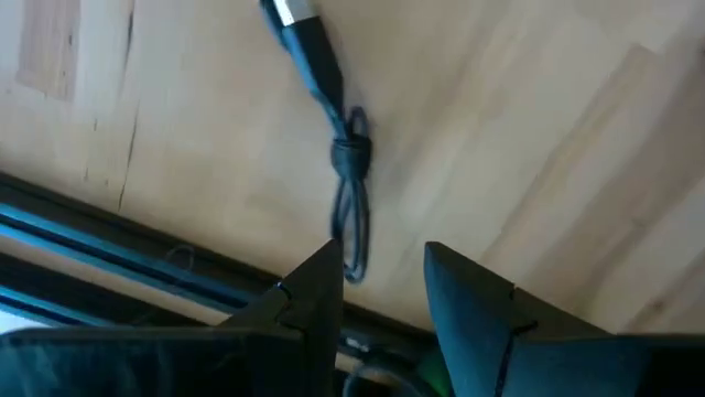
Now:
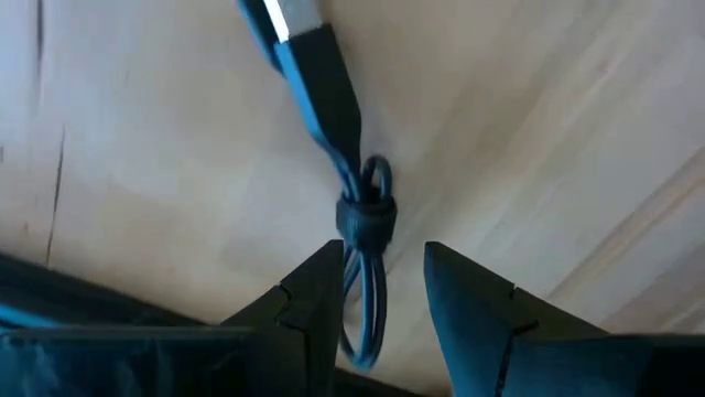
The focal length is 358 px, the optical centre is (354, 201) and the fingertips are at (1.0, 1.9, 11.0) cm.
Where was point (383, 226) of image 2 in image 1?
[367, 160]
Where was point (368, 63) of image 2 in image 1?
[348, 43]
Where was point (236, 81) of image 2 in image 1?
[256, 59]
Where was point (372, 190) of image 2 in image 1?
[354, 135]
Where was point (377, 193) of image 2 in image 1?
[358, 136]
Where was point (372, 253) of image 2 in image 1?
[357, 179]
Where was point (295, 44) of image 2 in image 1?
[296, 28]
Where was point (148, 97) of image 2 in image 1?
[197, 77]
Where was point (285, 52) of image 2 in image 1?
[289, 33]
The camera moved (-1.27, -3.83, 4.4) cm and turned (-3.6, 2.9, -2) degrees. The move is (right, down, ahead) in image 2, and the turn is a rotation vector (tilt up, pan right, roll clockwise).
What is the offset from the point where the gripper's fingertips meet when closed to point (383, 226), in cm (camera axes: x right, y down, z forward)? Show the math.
Match in image 1: (367, 160)
Lens distortion: small
Corrected for the turn = (367, 160) rotated by (3.6, -2.9, 2) degrees = (351, 137)
Shift in y = 137 − 226 = -89 px
Pixels from centre = 137 − 201 = -64 px
Depth = (focal length × move down − pixels from centre × move ahead) / shift = (358 × (-3.83) − (-64) × 4.4) / (-89) = (-1371.14 − (-281.6)) / (-89) = -1089.54 / (-89) = 12.2 cm
Right of the camera = (x − centre x) × depth / focal length = (383 − 354) × 12.2 / 358 = 1.0 cm
Down from the camera = (y − centre y) × depth / focal length = (226 − 201) × 12.2 / 358 = 0.9 cm
From the fingertips = (right, down, depth) − fingertips = (1.0, 0.9, 12.2) − (1.0, 1.9, 11.0) = (0.0, -1.0, 1.2) cm
Between the fingers? no
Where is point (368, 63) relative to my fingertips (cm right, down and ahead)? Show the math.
Match in image 1: (348, 43)
Lens distortion: small
Corrected for the turn = (348, 43) rotated by (3.6, -2.9, 2) degrees = (335, 15)
Shift in y = 15 − 63 = -48 px
Pixels from centre = 15 − 201 = -186 px
Depth = (focal length × move down − pixels from centre × move ahead) / shift = (358 × (-3.83) − (-186) × 4.4) / (-48) = (-1371.14 − (-818.4)) / (-48) = -552.74 / (-48) = 11.5 cm
Right of the camera = (x − centre x) × depth / focal length = (368 − 354) × 11.5 / 358 = 0.4 cm
Down from the camera = (y − centre y) × depth / focal length = (63 − 201) × 11.5 / 358 = -4.4 cm
From the fingertips = (right, down, depth) − fingertips = (0.4, -4.4, 11.5) − (1.0, 1.9, 11.0) = (-0.6, -6.3, 0.5) cm
Between the fingers? no
